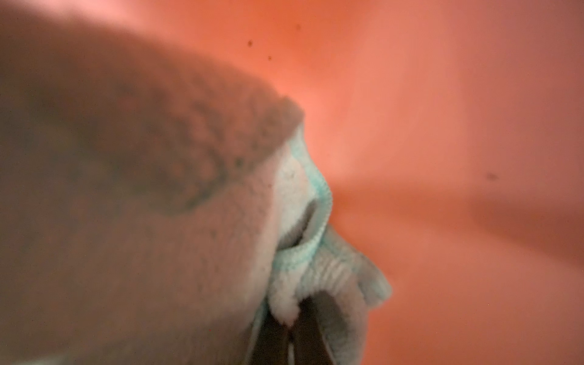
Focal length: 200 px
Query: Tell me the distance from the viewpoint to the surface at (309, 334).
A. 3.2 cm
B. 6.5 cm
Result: B. 6.5 cm
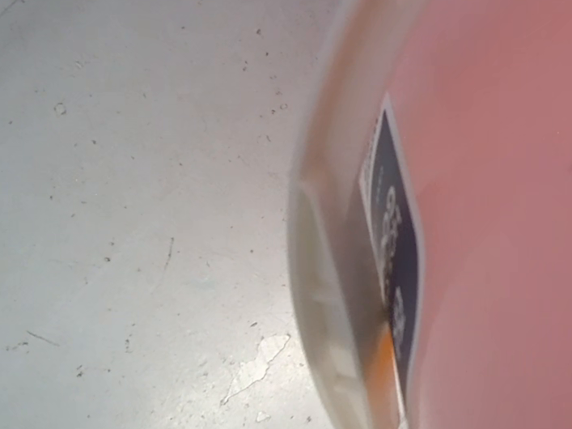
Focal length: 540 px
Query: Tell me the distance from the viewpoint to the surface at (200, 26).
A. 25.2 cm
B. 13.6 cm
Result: A. 25.2 cm
